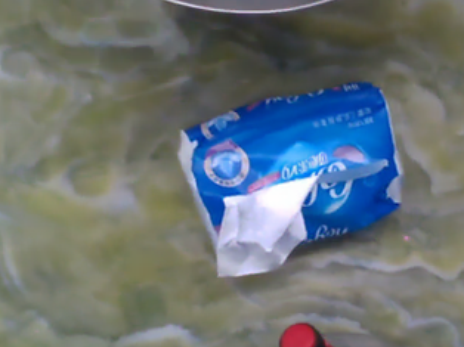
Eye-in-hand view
Q: Quick one: is the blue-and-white tissue pack @ column 291, row 166 under 0.2 metres wide?
A: yep
Q: How far from the camera would you say the blue-and-white tissue pack @ column 291, row 166 is? Answer in a sentence.
A: The blue-and-white tissue pack @ column 291, row 166 sits about 0.456 metres away.
